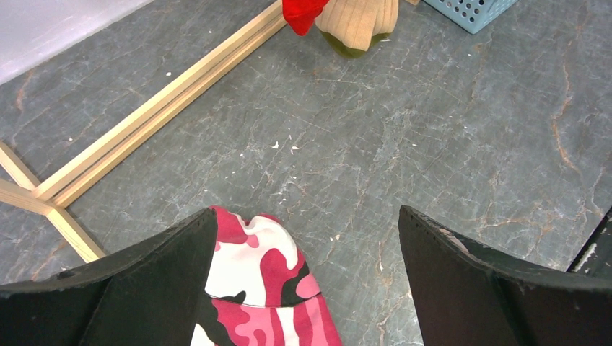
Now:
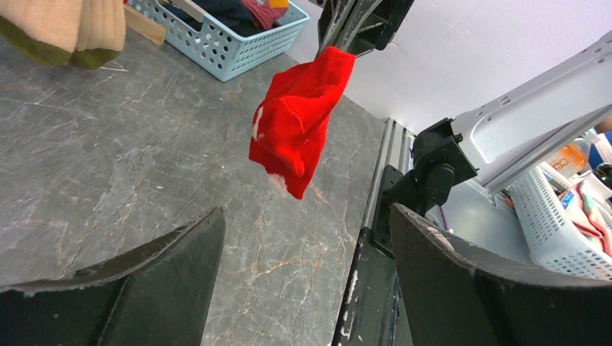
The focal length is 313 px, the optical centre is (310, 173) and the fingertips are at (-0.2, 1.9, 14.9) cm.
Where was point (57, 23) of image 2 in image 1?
[361, 33]
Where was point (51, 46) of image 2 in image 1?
[356, 49]
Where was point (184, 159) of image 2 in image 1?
[433, 120]
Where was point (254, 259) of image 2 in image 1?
[484, 212]
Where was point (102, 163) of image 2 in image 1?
[377, 125]
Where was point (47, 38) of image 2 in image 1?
[354, 45]
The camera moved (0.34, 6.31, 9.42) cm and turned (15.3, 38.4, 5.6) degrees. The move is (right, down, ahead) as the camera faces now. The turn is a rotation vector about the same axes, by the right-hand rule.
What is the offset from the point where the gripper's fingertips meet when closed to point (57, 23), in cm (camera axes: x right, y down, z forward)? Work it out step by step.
Same point in image 1: (361, 33)
Lens distortion: small
Corrected for the turn = (361, 33) rotated by (-15.3, -38.4, -5.6) degrees = (128, 122)
Shift in y = 122 − 23 = 99 px
Pixels from centre = 122 − 173 = -51 px
Depth = (focal length × move down − pixels from centre × move ahead) / shift = (313 × 6.31 − (-51) × 9.42) / 99 = (1975.03 − (-480.42)) / 99 = 2455.45 / 99 = 24.8 cm
Right of the camera ≈ -20.3 cm
Down from the camera ≈ -12.1 cm
Offset = (right, down, depth) − fingertips = (-20.3, -12.1, 24.8) − (-0.2, 1.9, 14.9) = (-20.1, -14.0, 9.9) cm
Between the fingers? no
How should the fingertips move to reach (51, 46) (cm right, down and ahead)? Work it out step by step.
Same point in image 1: (356, 49)
Lens distortion: small
Corrected for the turn = (356, 49) rotated by (-15.3, -38.4, -5.6) degrees = (123, 137)
Shift in y = 137 − 46 = 91 px
Pixels from centre = 137 − 173 = -36 px
Depth = (focal length × move down − pixels from centre × move ahead) / shift = (313 × 6.31 − (-36) × 9.42) / 91 = (1975.03 − (-339.12)) / 91 = 2314.15 / 91 = 25.4 cm
Right of the camera ≈ -21.3 cm
Down from the camera ≈ -10.5 cm
Offset = (right, down, depth) − fingertips = (-21.3, -10.5, 25.4) − (-0.2, 1.9, 14.9) = (-21.1, -12.4, 10.5) cm
Between the fingers? no
